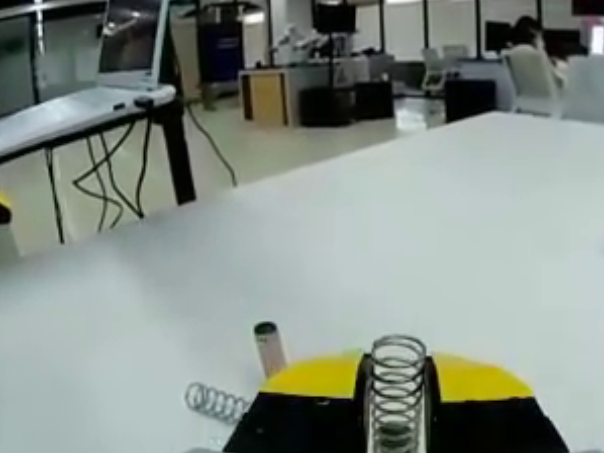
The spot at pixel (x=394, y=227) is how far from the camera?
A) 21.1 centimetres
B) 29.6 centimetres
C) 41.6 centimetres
C) 41.6 centimetres
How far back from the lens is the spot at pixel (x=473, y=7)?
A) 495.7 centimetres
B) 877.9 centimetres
A) 495.7 centimetres
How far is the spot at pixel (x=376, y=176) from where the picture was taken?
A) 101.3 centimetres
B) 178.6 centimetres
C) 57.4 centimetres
C) 57.4 centimetres
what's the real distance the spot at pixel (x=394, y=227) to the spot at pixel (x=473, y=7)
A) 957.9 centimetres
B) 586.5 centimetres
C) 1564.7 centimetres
B) 586.5 centimetres
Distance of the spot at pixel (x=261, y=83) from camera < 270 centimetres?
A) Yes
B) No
B) No
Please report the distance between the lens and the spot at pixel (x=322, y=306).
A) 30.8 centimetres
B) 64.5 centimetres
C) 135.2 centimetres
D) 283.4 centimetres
A) 30.8 centimetres
